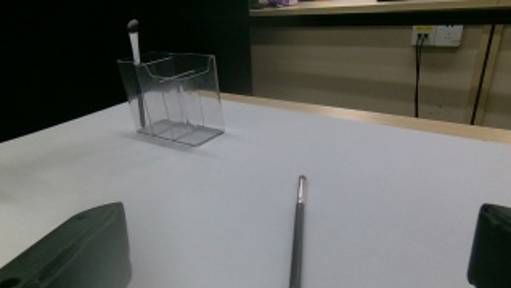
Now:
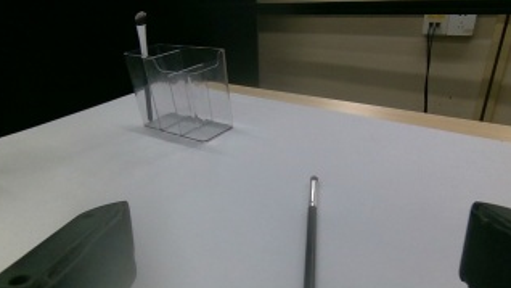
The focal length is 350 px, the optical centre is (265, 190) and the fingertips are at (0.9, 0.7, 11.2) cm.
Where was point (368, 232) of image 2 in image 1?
[356, 227]
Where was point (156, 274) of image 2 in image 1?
[149, 271]
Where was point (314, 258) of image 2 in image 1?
[301, 252]
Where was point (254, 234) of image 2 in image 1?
[243, 230]
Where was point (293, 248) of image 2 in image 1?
[281, 243]
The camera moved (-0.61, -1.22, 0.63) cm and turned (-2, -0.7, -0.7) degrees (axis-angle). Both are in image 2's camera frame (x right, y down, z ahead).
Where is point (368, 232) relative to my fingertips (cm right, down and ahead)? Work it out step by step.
In image 1: (356, 227)
Lens distortion: small
Without the rotation = (356, 227) rotated by (2, 0.7, 0.7) degrees = (360, 216)
Disparity in y = 216 − 232 = -16 px
Pixels from centre = 216 − 190 = 26 px
Depth = (focal length × move down − pixels from centre × move ahead) / disparity = (350 × (-1.22) − 26 × 0.63) / (-16) = (-427 − 16.38) / (-16) = -443.38 / (-16) = 27.7 cm
Right of the camera = (x − centre x) × depth / focal length = (368 − 265) × 27.7 / 350 = 8.2 cm
Down from the camera = (y − centre y) × depth / focal length = (232 − 190) × 27.7 / 350 = 3.3 cm
From the fingertips = (right, down, depth) − fingertips = (8.2, 3.3, 27.7) − (0.9, 0.7, 11.2) = (7.3, 2.6, 16.5) cm
If I closed now, would that point be between the fingertips? no
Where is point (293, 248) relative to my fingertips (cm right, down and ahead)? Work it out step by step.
In image 1: (281, 243)
Lens distortion: small
Without the rotation = (281, 243) rotated by (2, 0.7, 0.7) degrees = (285, 231)
Disparity in y = 231 − 248 = -17 px
Pixels from centre = 231 − 190 = 41 px
Depth = (focal length × move down − pixels from centre × move ahead) / disparity = (350 × (-1.22) − 41 × 0.63) / (-17) = (-427 − 25.83) / (-17) = -452.83 / (-17) = 26.6 cm
Right of the camera = (x − centre x) × depth / focal length = (293 − 265) × 26.6 / 350 = 2.1 cm
Down from the camera = (y − centre y) × depth / focal length = (248 − 190) × 26.6 / 350 = 4.4 cm
From the fingertips = (right, down, depth) − fingertips = (2.1, 4.4, 26.6) − (0.9, 0.7, 11.2) = (1.2, 3.7, 15.4) cm
If I closed now, would that point be between the fingertips? no
